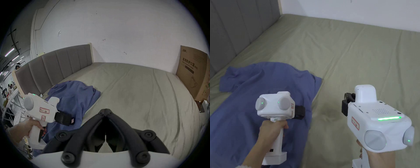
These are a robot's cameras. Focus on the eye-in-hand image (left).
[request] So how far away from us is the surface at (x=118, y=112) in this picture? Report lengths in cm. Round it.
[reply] Somewhere near 26 centimetres.
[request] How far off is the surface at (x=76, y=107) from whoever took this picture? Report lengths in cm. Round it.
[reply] That's 29 centimetres.
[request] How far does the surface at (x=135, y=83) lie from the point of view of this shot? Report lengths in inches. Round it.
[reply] 17 inches.
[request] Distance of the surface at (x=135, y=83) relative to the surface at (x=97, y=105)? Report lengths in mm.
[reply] Roughly 309 millimetres.
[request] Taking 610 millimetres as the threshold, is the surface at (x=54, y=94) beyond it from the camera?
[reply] no
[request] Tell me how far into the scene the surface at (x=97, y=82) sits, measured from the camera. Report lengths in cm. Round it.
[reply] I'd say 49 centimetres.
